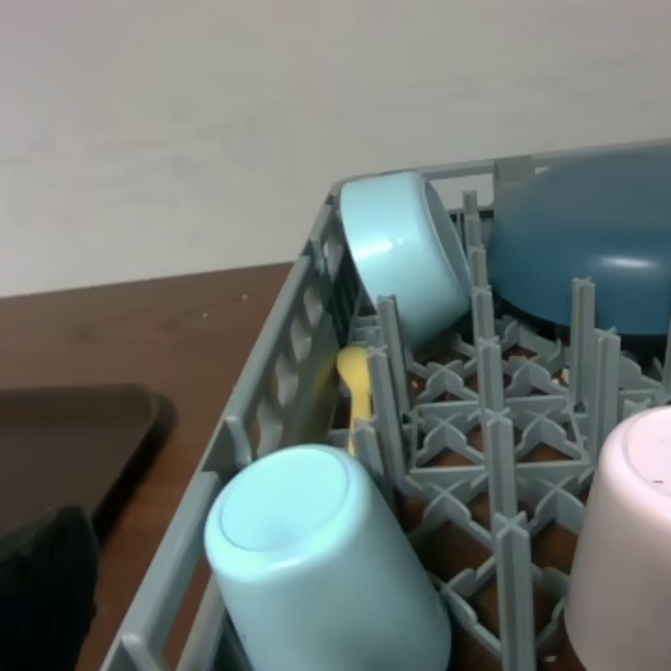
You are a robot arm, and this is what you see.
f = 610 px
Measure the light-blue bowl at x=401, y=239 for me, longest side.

107 mm.

